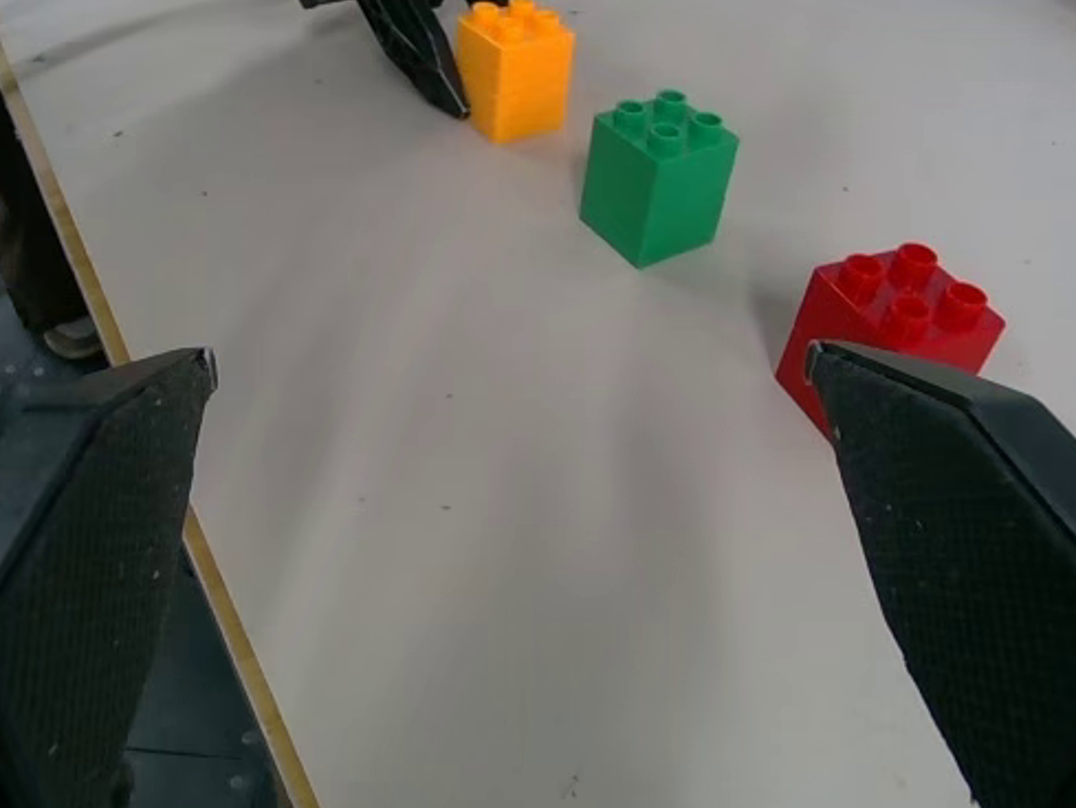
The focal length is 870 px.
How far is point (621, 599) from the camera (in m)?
0.18
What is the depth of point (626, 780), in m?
0.15
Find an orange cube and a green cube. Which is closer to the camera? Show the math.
Orange cube: at (515, 67), depth ≈ 30.6 cm
Green cube: at (656, 177), depth ≈ 24.9 cm
Compare the depths: 24.9 < 30.6
Closer: green cube
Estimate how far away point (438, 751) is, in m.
0.16
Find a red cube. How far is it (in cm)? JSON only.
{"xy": [894, 331], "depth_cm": 19.7}
